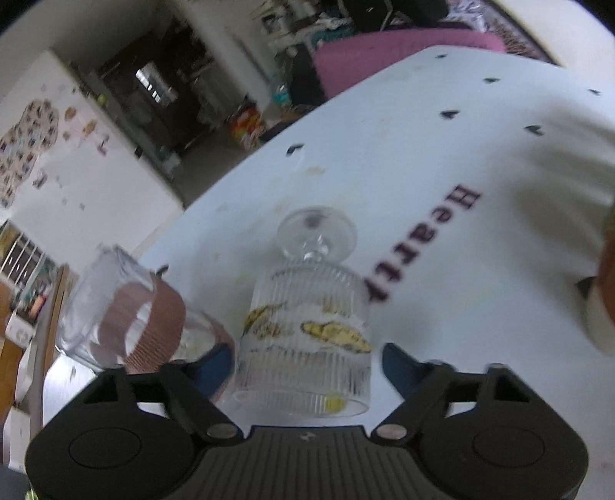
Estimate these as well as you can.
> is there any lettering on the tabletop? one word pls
Yes
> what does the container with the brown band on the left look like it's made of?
Clear glass or plastic
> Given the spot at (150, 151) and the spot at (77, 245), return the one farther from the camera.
spot at (150, 151)
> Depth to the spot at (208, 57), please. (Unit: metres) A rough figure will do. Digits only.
2.1
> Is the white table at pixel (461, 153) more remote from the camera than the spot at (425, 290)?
yes
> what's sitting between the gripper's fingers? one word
Cup
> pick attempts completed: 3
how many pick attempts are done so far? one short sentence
3 pick attempts have been completed.
